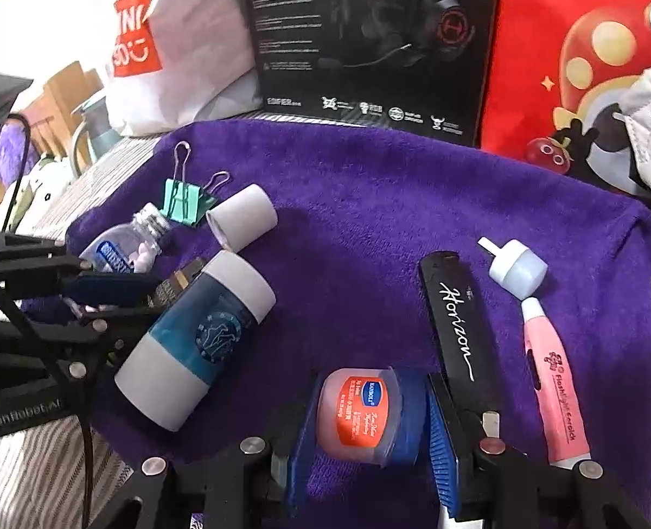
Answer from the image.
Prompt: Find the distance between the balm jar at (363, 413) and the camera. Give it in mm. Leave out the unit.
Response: 97

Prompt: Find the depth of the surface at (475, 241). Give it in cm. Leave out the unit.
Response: 16.6

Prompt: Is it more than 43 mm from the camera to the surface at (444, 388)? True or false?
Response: True.

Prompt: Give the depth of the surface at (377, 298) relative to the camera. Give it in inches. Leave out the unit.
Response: 6.1

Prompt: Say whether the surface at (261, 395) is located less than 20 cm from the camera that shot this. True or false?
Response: True.

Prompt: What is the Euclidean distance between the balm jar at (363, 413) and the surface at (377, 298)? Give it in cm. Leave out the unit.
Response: 6.7

